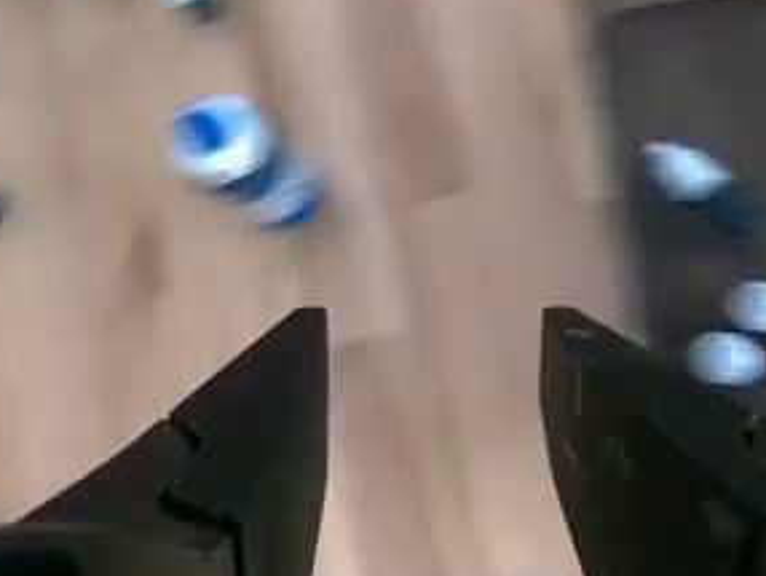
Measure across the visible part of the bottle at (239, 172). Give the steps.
True size ≈ 3.2 cm
Endpoints: (217, 194), (278, 134)
Size in pixels = √((278 − 217)² + (194 − 134)²) = 86 px
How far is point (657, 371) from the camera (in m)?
0.09
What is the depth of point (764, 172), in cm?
35.2
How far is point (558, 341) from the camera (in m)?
0.10
